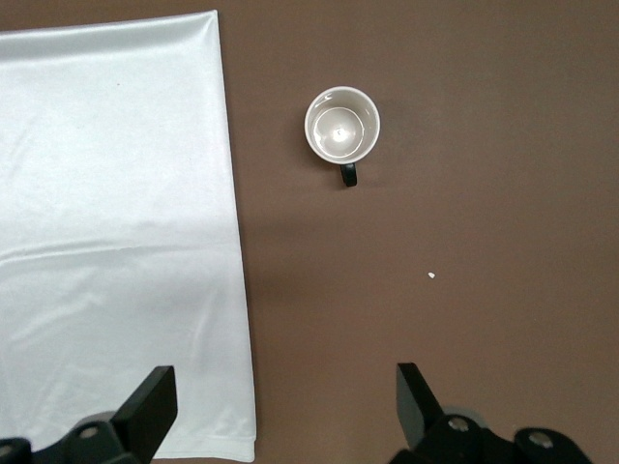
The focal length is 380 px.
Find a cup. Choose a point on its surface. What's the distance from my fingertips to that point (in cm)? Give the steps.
Where the fingertips would meet: pixel (287, 369), depth: about 16.4 cm
Cup: pixel (342, 120), depth: about 54.5 cm
Forward = object depth - fingertip depth = 54.5 - 16.4 = 38.1 cm
Right of the fingertips: about 5.6 cm
Down from the fingertips: about -22.5 cm
Total distance = sqrt(forward^2 + right^2 + down^2) = sqrt(38.1^2 + 5.6^2 + (-22.5)^2) = 44.6 cm
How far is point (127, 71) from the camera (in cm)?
54.6
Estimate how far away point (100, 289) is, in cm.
60.0
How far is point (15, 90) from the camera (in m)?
0.555
